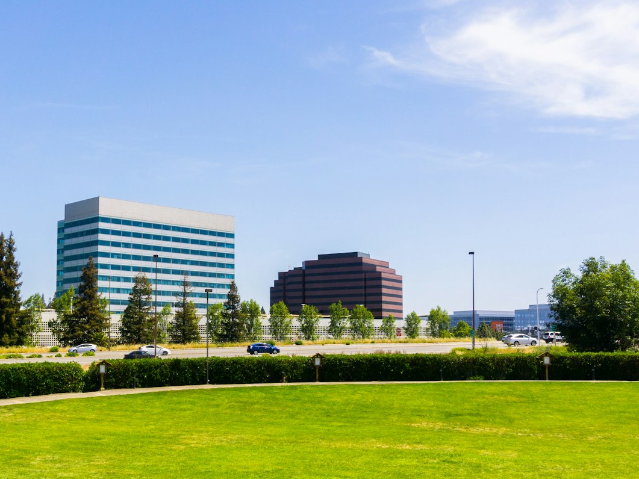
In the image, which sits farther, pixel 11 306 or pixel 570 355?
pixel 11 306

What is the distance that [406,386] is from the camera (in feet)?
130

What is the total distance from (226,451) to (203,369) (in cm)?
1770

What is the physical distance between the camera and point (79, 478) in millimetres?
17037

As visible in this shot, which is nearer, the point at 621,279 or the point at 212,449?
the point at 212,449

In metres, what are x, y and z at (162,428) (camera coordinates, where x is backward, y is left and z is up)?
(-27.44, 6.40, -7.70)

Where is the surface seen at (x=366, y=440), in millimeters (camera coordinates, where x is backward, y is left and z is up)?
(-25660, -1659, -7421)

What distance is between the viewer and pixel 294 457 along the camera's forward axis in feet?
70.2

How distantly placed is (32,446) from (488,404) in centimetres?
2187

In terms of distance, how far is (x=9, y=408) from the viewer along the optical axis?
3003 centimetres

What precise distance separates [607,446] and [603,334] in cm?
3052

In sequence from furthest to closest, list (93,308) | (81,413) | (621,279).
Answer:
1. (93,308)
2. (621,279)
3. (81,413)

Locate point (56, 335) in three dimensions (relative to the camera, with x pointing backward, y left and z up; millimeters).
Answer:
(-72048, 28474, -10423)

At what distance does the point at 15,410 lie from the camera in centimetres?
2987

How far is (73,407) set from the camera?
1249 inches

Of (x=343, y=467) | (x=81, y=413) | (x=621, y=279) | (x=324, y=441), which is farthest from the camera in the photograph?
(x=621, y=279)

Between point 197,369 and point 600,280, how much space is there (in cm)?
3206

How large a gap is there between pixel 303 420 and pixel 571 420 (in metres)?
11.5

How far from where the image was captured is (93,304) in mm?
71554

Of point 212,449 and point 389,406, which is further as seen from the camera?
point 389,406

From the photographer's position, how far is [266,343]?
70.2m

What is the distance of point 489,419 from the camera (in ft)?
103

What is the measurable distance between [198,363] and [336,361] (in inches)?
331
